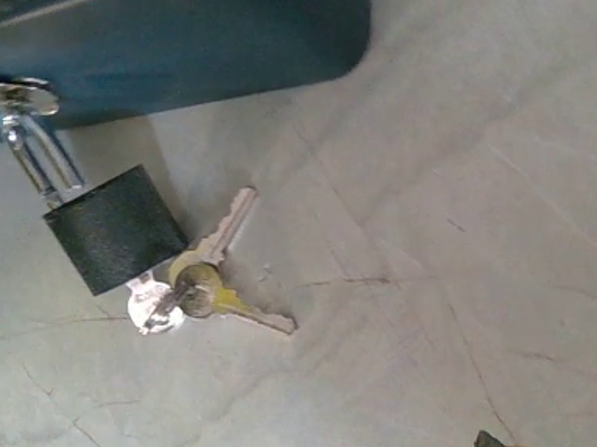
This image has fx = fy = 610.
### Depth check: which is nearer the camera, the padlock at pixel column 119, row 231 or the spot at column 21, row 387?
The padlock at pixel column 119, row 231

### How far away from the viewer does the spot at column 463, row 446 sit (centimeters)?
15cm

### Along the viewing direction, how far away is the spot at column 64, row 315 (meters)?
0.21m

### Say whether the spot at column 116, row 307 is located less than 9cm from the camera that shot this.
No

